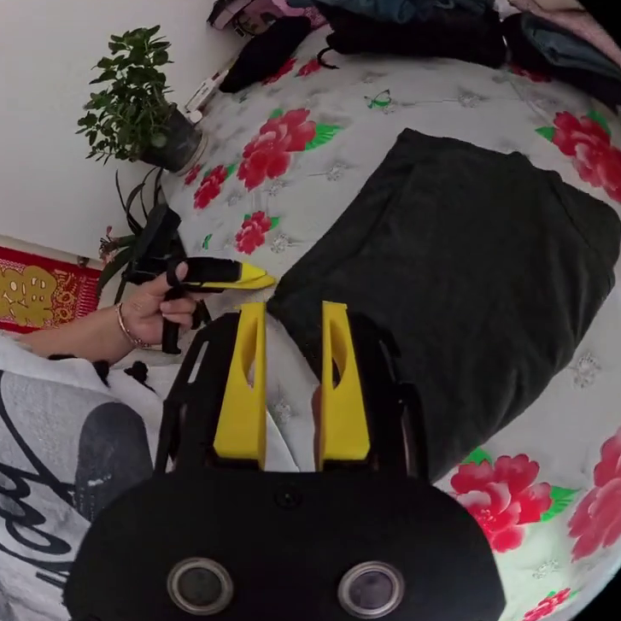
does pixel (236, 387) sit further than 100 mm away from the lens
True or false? false
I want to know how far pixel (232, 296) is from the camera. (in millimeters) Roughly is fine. Estimated at 378 mm.
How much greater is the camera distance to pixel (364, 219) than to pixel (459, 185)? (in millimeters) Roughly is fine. Approximately 62 mm.
